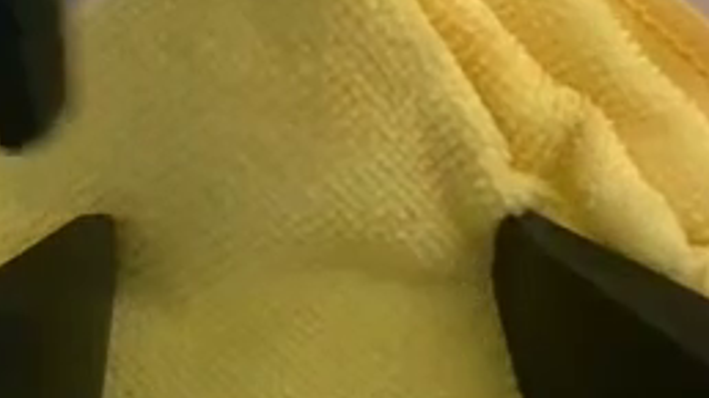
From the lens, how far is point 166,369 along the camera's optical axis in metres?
0.11

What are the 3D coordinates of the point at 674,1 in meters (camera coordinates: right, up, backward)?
(0.042, 0.026, -0.121)

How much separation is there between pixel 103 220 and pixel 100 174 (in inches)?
0.56

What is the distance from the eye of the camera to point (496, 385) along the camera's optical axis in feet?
0.36

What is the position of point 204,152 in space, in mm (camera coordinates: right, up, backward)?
(-19, 6, -111)

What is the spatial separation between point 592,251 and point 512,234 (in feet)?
0.03

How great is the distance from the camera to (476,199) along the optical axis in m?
0.11

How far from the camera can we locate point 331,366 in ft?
0.37

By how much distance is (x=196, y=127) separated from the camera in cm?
11.1

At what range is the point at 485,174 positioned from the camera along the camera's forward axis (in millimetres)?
108

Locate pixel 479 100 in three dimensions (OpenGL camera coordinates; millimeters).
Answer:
(15, 12, -109)

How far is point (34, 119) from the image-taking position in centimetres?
6.2

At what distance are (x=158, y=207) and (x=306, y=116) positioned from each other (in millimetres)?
23

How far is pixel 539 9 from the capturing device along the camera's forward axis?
0.12 m

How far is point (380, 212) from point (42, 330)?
1.83 inches

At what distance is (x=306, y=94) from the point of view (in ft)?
0.35

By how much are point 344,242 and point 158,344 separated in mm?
28
